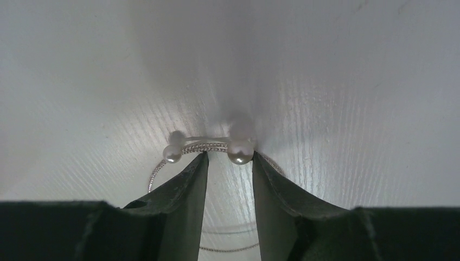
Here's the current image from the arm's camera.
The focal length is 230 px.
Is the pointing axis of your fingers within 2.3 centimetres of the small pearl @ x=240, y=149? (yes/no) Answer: Yes
